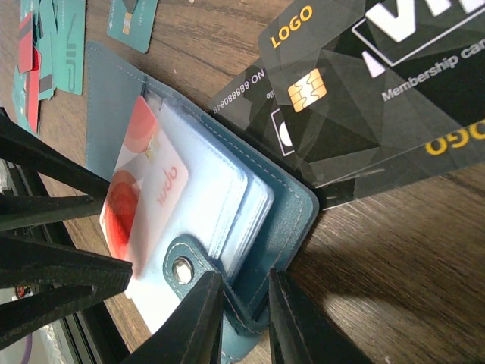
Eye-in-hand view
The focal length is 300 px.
If the camera may only move in a straight line, which of the black VIP card near (373, 80) or the teal card near (129, 28) is the longer trip to bump?
the teal card
Were the two exactly the same model, which would appear tinier in this gripper's view, the black VIP card near (373, 80) or the teal card near (129, 28)?
the teal card
If you pull the teal card near (129, 28) toward the centre of the photo, on which side of it are you, left or right?
right
Starting your eye at the teal card near (129, 28) in the image and moving it to the black VIP card near (373, 80), does your gaze move right or left?
right
